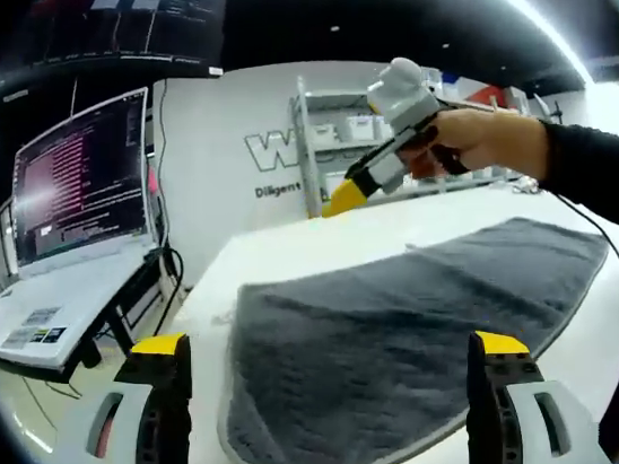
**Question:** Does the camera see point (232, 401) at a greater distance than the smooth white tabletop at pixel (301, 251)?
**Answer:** Nope

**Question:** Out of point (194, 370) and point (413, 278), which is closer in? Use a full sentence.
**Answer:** Point (194, 370) and point (413, 278) differ in depth, and the closer of them is point (194, 370).

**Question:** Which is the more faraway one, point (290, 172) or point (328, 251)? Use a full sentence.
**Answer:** Depth comparison of point (290, 172) and point (328, 251): the farther is point (290, 172).

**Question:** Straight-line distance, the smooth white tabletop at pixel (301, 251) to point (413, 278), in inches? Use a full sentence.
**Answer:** Going straight from the smooth white tabletop at pixel (301, 251) to point (413, 278) covers 13.2 inches.

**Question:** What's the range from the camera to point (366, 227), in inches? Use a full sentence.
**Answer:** The estimated depth of point (366, 227) from the camera is 29.5 inches.

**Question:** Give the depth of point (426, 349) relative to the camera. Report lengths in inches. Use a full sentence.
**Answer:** Along the camera's viewing axis, point (426, 349) is 7.5 inches out.

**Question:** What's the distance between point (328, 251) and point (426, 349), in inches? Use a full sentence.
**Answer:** From point (328, 251) to point (426, 349) it is 15.7 inches.

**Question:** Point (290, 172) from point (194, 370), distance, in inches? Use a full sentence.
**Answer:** Going straight from point (290, 172) to point (194, 370) covers 107.2 inches.

